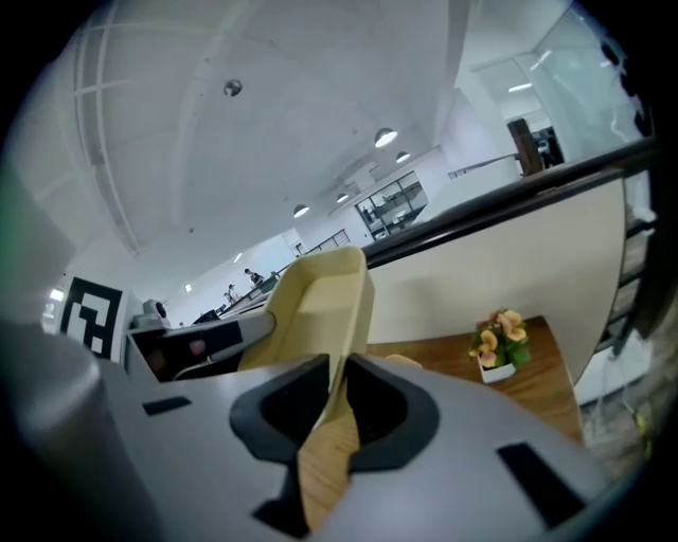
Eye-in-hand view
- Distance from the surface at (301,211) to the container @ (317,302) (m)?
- 4.815 m
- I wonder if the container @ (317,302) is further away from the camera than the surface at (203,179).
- No
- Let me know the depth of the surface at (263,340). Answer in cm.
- 14.8 cm
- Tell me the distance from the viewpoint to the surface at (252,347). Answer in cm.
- 14.3 cm
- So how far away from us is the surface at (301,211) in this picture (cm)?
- 446.8 cm
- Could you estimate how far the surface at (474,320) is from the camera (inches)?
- 12.2 in
